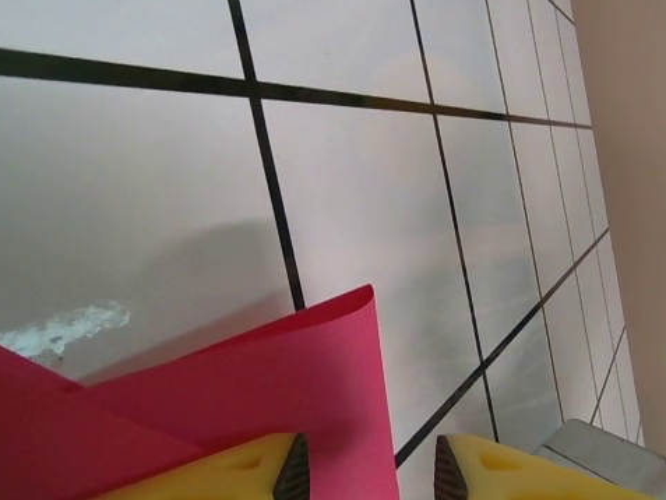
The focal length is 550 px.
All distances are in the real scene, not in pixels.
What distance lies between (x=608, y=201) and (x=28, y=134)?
0.625 meters

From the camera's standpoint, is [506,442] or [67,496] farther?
[506,442]

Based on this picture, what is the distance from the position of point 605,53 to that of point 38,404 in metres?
0.647

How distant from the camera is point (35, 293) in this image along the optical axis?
79mm

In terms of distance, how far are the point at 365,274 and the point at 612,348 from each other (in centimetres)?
39.2

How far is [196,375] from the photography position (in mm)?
89

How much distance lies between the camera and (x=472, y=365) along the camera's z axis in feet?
0.664

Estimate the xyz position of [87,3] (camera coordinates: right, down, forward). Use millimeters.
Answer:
(-40, -40, 92)

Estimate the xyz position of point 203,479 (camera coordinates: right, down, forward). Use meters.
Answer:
(-0.017, 0.031, 0.075)

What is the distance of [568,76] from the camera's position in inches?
18.01

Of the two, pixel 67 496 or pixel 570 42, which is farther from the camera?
pixel 570 42

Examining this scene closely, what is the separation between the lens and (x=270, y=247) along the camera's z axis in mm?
120

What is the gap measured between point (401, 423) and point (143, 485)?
0.308 feet

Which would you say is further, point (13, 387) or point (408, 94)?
point (408, 94)

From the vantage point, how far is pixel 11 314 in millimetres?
76

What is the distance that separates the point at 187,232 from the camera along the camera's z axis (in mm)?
102

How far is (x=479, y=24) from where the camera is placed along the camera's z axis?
0.877 feet
